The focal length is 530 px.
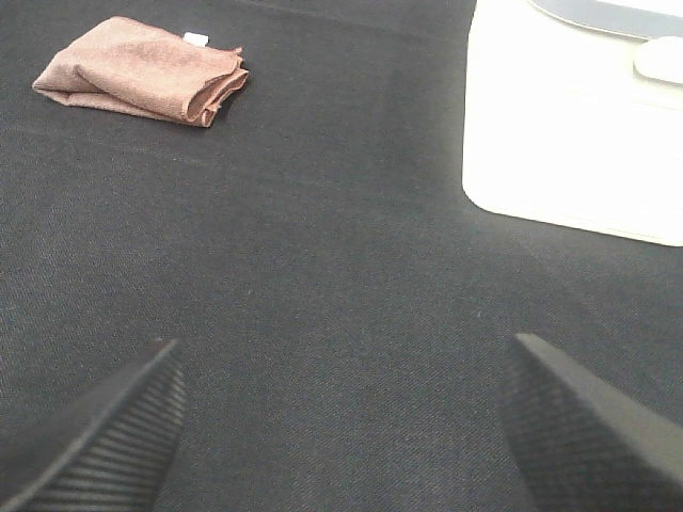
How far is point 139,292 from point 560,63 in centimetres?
32.5

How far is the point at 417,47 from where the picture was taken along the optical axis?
61.4 cm

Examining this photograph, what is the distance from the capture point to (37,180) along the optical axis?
17.35 inches

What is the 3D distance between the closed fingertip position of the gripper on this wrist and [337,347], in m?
0.26

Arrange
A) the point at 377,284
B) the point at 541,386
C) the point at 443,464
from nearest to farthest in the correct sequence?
the point at 541,386
the point at 443,464
the point at 377,284

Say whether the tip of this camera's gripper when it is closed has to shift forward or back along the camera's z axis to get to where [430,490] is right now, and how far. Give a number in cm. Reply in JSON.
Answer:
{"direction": "forward", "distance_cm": 20.3}

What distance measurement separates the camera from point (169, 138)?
0.49 m

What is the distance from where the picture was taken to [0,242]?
0.40m

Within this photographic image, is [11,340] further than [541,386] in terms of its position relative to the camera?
Yes

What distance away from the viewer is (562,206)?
0.44m

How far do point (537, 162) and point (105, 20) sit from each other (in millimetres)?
475

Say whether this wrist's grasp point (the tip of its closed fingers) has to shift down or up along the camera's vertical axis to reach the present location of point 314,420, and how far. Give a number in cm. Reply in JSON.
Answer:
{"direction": "down", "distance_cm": 8.6}

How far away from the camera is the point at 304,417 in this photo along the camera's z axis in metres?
0.34

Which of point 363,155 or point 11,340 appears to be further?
point 363,155

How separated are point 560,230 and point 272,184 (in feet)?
0.83

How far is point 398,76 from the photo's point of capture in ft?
1.90

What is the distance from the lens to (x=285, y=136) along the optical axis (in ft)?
1.65

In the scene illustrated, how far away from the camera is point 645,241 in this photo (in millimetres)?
467

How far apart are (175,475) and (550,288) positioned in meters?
0.30

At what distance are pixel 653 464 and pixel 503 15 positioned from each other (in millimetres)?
338

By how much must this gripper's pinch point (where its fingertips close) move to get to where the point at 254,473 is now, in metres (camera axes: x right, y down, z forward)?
(-0.052, 0.109, 0.199)

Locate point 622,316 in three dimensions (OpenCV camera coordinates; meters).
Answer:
(0.217, 0.061, 0.416)

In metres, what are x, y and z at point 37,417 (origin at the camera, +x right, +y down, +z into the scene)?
(-0.184, 0.109, 0.327)

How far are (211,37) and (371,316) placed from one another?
0.37 meters

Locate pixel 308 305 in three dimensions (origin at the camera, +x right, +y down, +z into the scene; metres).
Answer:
(-0.024, 0.050, 0.393)

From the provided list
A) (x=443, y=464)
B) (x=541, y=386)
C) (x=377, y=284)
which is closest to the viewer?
(x=541, y=386)

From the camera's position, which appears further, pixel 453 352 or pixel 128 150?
pixel 128 150
